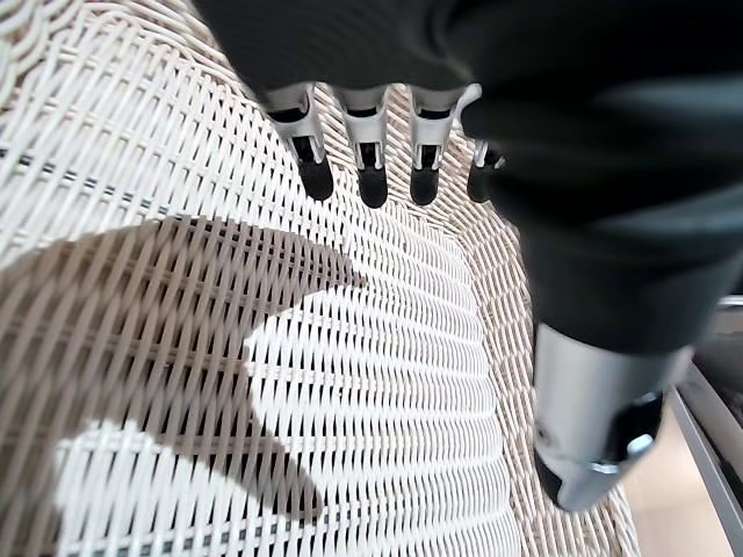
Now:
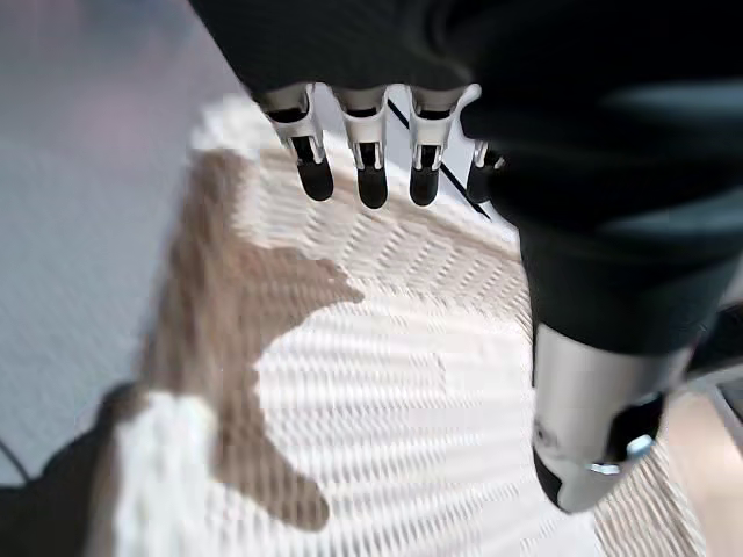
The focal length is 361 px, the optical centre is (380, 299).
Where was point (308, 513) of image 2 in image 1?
[95, 277]
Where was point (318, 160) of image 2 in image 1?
on the gripper
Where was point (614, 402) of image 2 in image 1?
on the gripper
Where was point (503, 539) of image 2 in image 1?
[375, 408]
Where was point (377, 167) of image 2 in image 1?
on the gripper
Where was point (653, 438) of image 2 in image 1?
on the gripper
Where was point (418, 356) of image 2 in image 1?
[314, 209]
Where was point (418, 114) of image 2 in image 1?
on the gripper
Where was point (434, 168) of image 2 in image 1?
on the gripper
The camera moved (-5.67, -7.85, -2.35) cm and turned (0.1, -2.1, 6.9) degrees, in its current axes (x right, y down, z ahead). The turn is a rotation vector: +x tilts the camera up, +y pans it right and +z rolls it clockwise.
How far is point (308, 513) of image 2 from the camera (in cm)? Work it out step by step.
Match in image 1: (95, 277)
Lens distortion: small
Without the rotation = (95, 277) rotated by (-0.1, 2.1, -6.9) degrees = (115, 311)
Disparity in y = 311 - 513 = -202 px
Pixels from centre = 311 - 299 = 12 px
Depth = (focal length * move down - pixels from centre * move ahead) / disparity = (361 * (-7.85) - 12 * (-2.35)) / (-202) = (-2833.85 - (-28.2)) / (-202) = -2805.65 / (-202) = 13.9 cm
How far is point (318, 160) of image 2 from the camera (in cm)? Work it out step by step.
Match in image 1: it moves with the camera, so can't triangulate
Depth by eye ~ 12.8 cm
